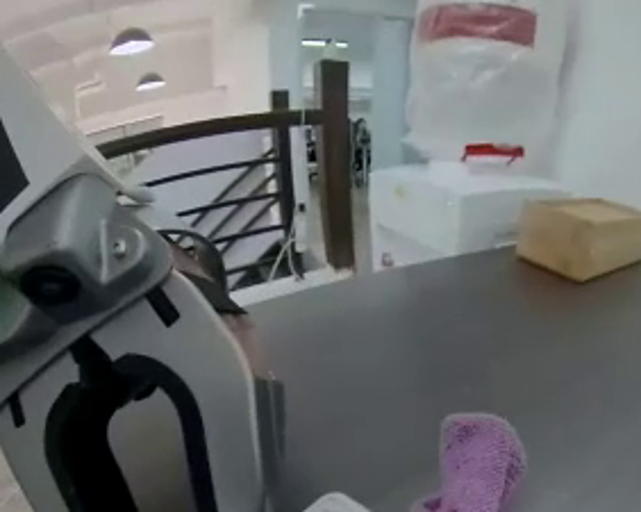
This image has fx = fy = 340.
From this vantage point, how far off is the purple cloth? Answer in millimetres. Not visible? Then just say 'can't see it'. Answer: I'd estimate 77 mm.
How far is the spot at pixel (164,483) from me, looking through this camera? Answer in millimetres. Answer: The spot at pixel (164,483) sits about 189 mm away.
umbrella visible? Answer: No.
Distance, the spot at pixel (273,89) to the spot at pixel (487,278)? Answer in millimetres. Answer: ~3114 mm
